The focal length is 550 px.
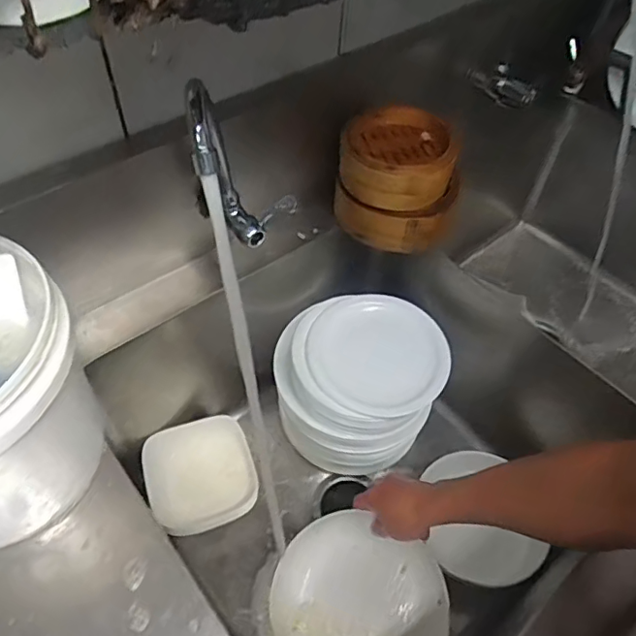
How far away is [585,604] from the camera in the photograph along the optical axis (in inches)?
20.48

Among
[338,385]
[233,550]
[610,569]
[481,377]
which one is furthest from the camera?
[481,377]

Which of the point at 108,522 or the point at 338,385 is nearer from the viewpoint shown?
the point at 108,522

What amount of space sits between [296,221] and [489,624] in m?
0.58

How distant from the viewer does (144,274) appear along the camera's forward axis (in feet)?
2.33

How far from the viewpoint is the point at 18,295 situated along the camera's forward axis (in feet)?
1.53

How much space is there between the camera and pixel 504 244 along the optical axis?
3.882 ft

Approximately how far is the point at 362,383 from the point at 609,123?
0.70 m

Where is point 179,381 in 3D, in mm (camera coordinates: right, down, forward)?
(-217, 100, 869)

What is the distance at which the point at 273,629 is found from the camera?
69.2 centimetres

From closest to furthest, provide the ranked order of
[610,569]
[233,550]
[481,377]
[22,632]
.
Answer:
[22,632]
[610,569]
[233,550]
[481,377]

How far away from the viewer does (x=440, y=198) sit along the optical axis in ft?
2.35

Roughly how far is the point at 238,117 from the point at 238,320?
30.2 centimetres

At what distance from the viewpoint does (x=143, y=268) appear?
70.8 centimetres

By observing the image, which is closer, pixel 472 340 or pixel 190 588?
pixel 190 588

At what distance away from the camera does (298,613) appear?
70.7 centimetres

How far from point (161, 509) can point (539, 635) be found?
484 mm

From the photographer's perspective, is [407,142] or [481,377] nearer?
[407,142]

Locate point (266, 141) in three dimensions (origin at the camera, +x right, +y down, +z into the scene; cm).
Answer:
(-6.8, -23.1, 72.2)

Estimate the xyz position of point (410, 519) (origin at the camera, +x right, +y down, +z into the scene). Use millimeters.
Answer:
(108, 234, 643)

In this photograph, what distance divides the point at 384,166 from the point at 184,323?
37.8 cm

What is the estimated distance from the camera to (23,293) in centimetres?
46.7

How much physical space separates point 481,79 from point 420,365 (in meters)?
0.46
